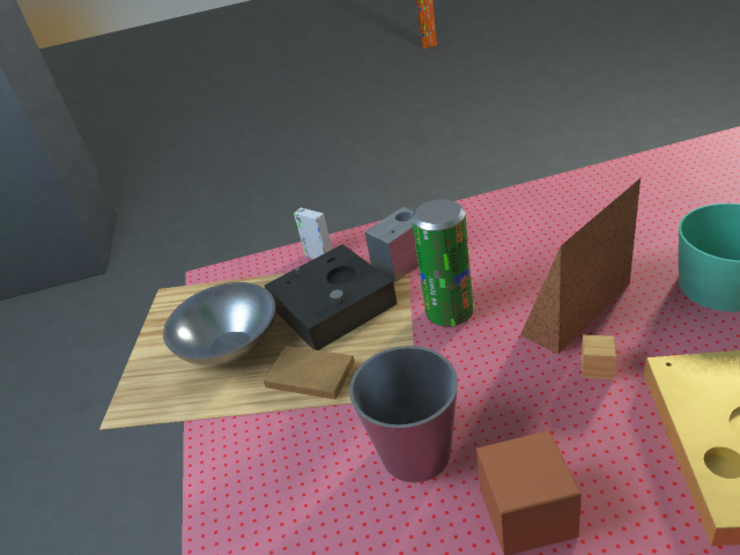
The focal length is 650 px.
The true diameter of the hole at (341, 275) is 4 cm.
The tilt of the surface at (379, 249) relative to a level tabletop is 90 deg.
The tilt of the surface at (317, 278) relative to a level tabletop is 0 deg.
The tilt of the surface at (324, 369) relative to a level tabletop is 0 deg.
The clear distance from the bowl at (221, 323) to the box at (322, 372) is 2 cm.
